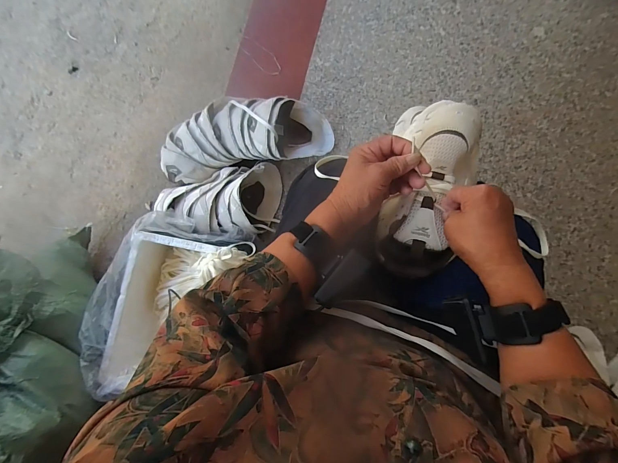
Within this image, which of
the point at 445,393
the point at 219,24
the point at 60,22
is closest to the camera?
the point at 445,393

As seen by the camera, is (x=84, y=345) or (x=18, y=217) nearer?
(x=84, y=345)

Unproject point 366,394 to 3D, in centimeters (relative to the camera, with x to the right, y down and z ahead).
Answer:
(4.9, 13.7, 24.9)

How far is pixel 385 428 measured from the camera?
22.9 cm

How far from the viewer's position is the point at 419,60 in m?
0.891

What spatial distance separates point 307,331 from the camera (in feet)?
1.132

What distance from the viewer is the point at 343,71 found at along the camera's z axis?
89.3 centimetres

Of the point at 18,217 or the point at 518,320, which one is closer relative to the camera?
the point at 518,320

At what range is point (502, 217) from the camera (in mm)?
297

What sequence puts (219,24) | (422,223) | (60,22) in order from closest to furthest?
(422,223)
(219,24)
(60,22)

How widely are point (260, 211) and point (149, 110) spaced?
0.502m

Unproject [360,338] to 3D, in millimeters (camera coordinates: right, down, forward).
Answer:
(60, 124, 345)

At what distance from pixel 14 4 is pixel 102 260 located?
104.7cm

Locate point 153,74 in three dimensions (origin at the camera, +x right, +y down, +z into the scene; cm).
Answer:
(-50.6, -51.0, 96.3)

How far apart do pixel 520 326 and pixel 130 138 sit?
1.081m

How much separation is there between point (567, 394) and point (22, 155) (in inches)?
57.42

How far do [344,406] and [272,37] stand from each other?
1005 millimetres

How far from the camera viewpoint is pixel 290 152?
796 mm

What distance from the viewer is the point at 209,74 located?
36.11 inches

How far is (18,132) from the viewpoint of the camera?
39.48 inches

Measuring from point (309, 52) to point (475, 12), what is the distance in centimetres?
52.1

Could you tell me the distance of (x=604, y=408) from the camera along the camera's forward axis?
0.235 metres

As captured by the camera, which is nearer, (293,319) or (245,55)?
(293,319)
